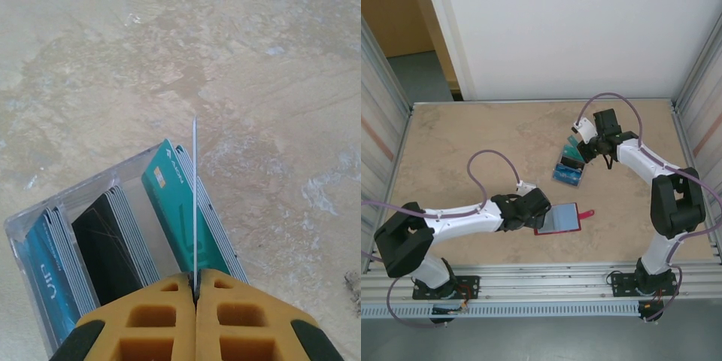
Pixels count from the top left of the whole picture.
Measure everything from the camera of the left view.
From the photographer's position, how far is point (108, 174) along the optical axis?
0.520 ft

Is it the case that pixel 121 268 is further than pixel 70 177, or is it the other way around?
pixel 70 177

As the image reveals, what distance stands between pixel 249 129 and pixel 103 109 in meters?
0.114

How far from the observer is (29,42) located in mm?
243

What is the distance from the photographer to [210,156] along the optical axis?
222mm

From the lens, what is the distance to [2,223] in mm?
210

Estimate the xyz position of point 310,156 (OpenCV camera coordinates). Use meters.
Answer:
(0.100, -0.019, 0.222)

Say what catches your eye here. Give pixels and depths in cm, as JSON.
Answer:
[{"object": "tray", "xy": [70, 200], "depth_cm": 16.7}, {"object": "card", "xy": [174, 201], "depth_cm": 15.1}]

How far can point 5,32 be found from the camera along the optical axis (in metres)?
0.245

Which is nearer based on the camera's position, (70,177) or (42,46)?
(70,177)

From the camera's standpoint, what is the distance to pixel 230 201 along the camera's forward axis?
21.4cm

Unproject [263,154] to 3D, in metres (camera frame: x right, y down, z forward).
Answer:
(0.063, -0.020, 0.222)

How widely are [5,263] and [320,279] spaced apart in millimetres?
216

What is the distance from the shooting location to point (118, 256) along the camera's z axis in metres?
0.150

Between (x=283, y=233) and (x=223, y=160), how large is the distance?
0.069 meters

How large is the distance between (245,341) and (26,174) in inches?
8.09

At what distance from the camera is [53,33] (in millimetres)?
245

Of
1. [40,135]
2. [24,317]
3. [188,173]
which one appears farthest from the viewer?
[40,135]
